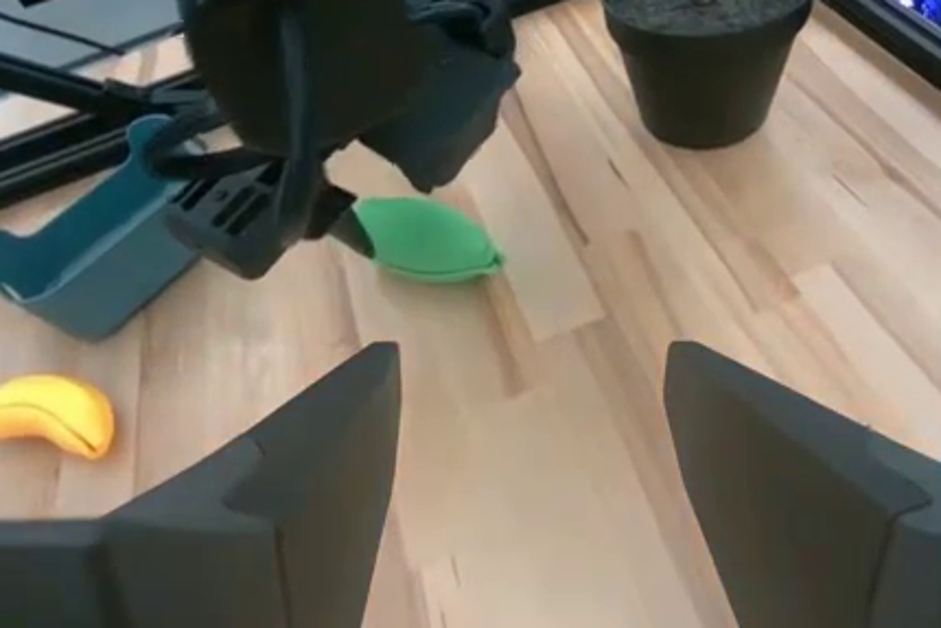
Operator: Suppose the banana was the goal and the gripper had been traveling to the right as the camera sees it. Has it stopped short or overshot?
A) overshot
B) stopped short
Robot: A
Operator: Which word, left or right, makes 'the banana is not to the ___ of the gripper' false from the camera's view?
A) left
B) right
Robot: A
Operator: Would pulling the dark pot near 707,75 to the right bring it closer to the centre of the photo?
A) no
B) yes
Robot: A
